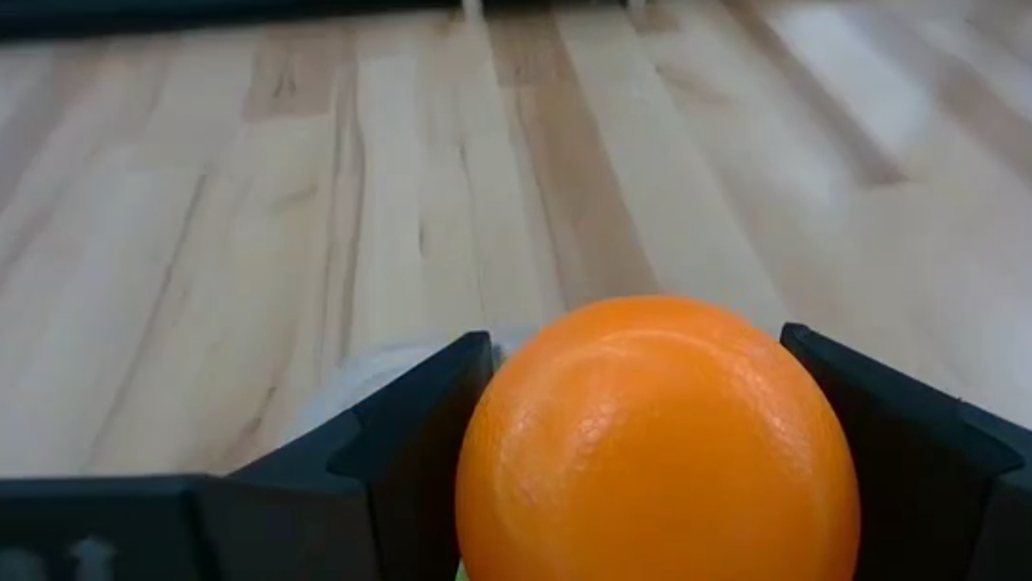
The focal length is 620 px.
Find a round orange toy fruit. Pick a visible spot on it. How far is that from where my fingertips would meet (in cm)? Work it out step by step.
Where the fingertips would meet: pixel (632, 357), depth ≈ 11.0 cm
Round orange toy fruit: pixel (655, 458), depth ≈ 6.8 cm
Ahead = object depth - fingertip depth = 6.8 - 11.0 = -4.2 cm
Right of the fingertips ≈ -0.1 cm
Down from the fingertips ≈ 0.4 cm
Distance = √(ahead² + right² + down²) = √((-4.2)² + (-0.1)² + 0.4²) = 4.2 cm
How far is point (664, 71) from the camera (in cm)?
34.7
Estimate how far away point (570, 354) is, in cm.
7.7
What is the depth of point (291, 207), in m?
0.265
